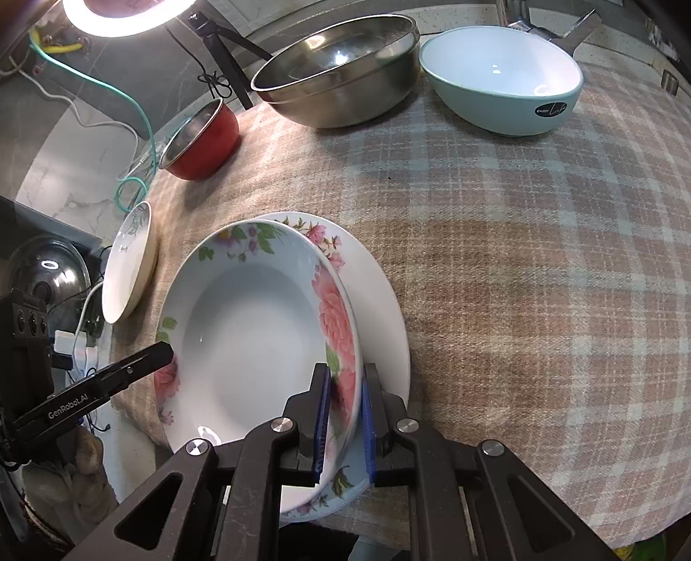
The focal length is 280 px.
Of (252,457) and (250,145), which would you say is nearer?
(252,457)

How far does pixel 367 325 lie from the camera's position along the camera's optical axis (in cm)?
12.8

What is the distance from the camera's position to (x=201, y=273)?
0.186m

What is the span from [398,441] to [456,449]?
0.73 inches

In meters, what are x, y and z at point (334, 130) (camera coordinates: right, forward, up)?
(-0.009, 0.222, 0.134)

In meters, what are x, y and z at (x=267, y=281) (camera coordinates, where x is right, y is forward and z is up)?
(-0.049, 0.172, 0.000)

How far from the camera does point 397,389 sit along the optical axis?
0.113 metres

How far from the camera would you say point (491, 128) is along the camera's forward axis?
0.139 metres

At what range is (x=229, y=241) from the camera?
172 mm

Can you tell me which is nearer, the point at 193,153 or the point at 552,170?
the point at 552,170

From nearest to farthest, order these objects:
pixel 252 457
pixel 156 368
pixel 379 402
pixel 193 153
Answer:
1. pixel 252 457
2. pixel 379 402
3. pixel 156 368
4. pixel 193 153

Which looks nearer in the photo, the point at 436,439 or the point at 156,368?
the point at 436,439

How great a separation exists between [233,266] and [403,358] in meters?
0.128

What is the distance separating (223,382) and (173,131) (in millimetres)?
596

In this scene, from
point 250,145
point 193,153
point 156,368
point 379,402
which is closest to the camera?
point 379,402

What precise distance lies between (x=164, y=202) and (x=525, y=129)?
1.434ft

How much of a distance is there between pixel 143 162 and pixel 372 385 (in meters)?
0.603

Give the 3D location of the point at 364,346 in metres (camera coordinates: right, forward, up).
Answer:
(0.009, 0.125, -0.031)

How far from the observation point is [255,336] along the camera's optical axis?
172mm

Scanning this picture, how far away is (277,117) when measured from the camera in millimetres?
276

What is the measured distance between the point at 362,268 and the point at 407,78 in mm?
148

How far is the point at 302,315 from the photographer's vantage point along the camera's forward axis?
0.517ft

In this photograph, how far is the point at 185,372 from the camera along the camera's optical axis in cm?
18.1
